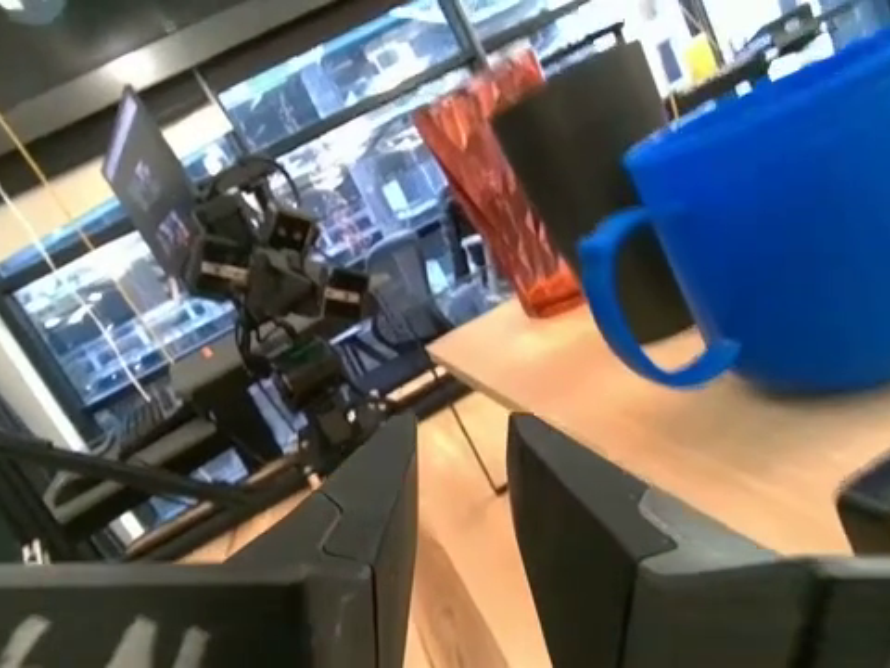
the mug distance along gripper axis - 6.2 centimeters
Cam-frame end effector up/down to face the mug - up
the mug lateral offset from the fingertips - 9.8 centimeters right
